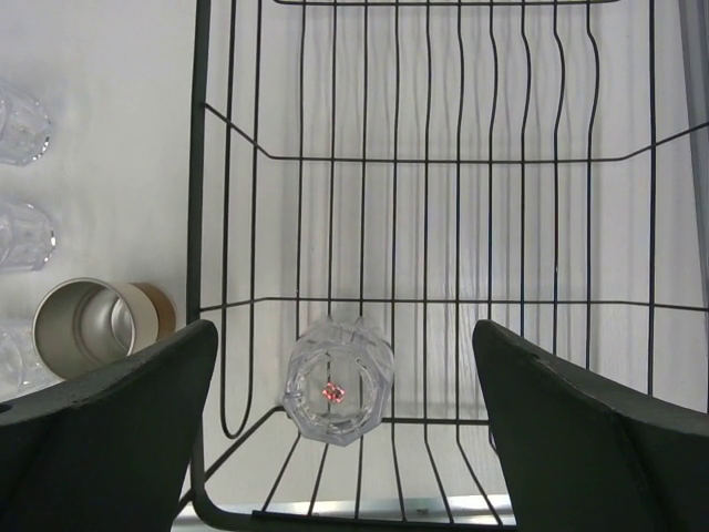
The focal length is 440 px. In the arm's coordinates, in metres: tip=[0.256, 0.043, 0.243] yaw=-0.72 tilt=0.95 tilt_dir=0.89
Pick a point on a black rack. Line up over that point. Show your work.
Black rack: pixel (219, 515)
Spot straight below the gripper: (362, 312)
Gap right in the image ≈ -0.073 m
Gap up in the image ≈ -0.106 m
Image right, in the arm's axes = (cos(yaw), sin(yaw)) = (cos(-0.72), sin(-0.72)) = (0.752, -0.659)
Image up, in the arm's axes = (-sin(yaw), cos(yaw)) = (0.659, 0.752)
Move = gap right × image right + gap up × image up = -0.073 × (0.752, -0.659) + (-0.106) × (0.659, 0.752) = (-0.125, -0.032) m
Target = tip + move = (0.256, 0.043) + (-0.125, -0.032) = (0.131, 0.011) m
Length of the move = √((-0.125)² + (-0.032)²) = 0.129 m
Already lined up (within 0.02 m)? 0.129 ≥ 0.02, so no
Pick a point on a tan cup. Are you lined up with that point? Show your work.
Tan cup: pixel (92, 321)
Spot straight below the gripper: (362, 312)
Gap right in the image ≈ -0.220 m
Gap up in the image ≈ -0.008 m
Image right, in the arm's axes = (cos(yaw), sin(yaw)) = (cos(-0.72), sin(-0.72)) = (0.752, -0.659)
Image up, in the arm's axes = (-sin(yaw), cos(yaw)) = (0.659, 0.752)
Move = gap right × image right + gap up × image up = -0.220 × (0.752, -0.659) + (-0.008) × (0.659, 0.752) = (-0.171, 0.139) m
Target = tip + move = (0.256, 0.043) + (-0.171, 0.139) = (0.085, 0.182) m
Length of the move = √((-0.171)² + 0.139²) = 0.220 m
Lined up (within 0.02 m)? 0.220 ≥ 0.02, so no
